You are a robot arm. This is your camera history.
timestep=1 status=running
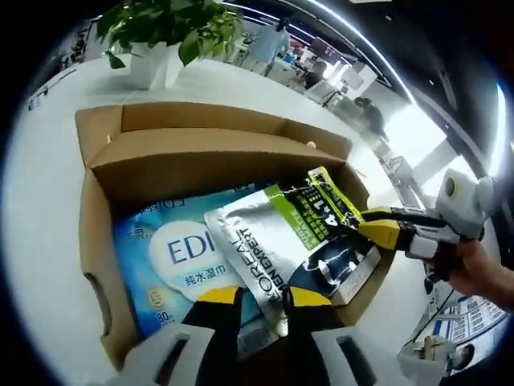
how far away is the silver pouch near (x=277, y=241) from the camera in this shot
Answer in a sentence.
The depth at the silver pouch near (x=277, y=241) is 143 mm.
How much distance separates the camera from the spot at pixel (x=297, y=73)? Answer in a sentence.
From the lens, the spot at pixel (x=297, y=73) is about 2081 mm away.
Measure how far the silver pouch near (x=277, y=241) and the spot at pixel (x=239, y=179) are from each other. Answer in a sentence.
Measured in 3D, the distance from the silver pouch near (x=277, y=241) to the spot at pixel (x=239, y=179) is 66 mm.
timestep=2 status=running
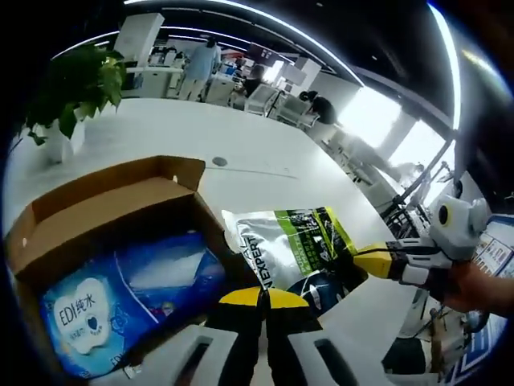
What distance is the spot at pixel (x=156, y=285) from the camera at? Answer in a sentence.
The z-distance from the camera to the spot at pixel (x=156, y=285) is 130 mm.
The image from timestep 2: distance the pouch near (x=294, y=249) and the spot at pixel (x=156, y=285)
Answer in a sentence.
Measured point to point, the pouch near (x=294, y=249) and the spot at pixel (x=156, y=285) are 141 mm apart.
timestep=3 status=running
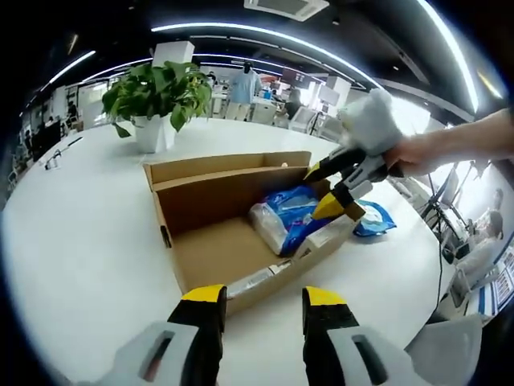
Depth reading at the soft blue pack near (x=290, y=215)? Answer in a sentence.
The soft blue pack near (x=290, y=215) is at a depth of 263 mm.
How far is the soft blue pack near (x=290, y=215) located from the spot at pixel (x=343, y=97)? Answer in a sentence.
As the crow flies, the soft blue pack near (x=290, y=215) to the spot at pixel (x=343, y=97) is 6065 mm.
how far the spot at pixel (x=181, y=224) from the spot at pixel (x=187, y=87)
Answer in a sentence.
From the spot at pixel (x=181, y=224) to the spot at pixel (x=187, y=87) it is 392 mm.
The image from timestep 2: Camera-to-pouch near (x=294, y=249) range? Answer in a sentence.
The camera is separated from the pouch near (x=294, y=249) by 154 mm.
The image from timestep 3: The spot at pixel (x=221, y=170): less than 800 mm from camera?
yes
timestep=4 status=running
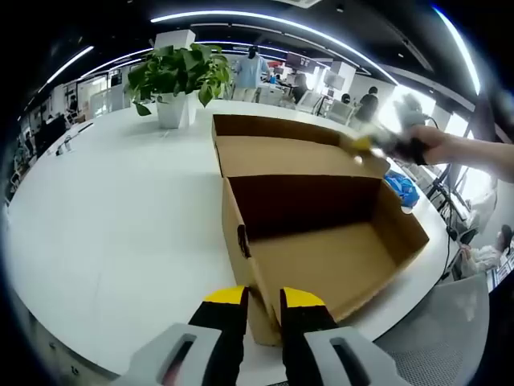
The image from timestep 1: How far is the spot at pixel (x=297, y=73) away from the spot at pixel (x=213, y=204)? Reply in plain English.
Straight-line distance, the spot at pixel (x=297, y=73) to the spot at pixel (x=213, y=204): 2996 mm.
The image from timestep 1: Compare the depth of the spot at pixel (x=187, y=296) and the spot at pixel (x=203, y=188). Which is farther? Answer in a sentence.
When the spot at pixel (x=187, y=296) and the spot at pixel (x=203, y=188) are compared by camera distance, the farther is the spot at pixel (x=203, y=188).
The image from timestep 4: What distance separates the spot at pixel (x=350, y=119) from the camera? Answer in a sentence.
Looking through the camera, the spot at pixel (x=350, y=119) is about 2749 mm away.
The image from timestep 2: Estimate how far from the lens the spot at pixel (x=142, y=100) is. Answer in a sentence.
The camera is separated from the spot at pixel (x=142, y=100) by 522 mm.
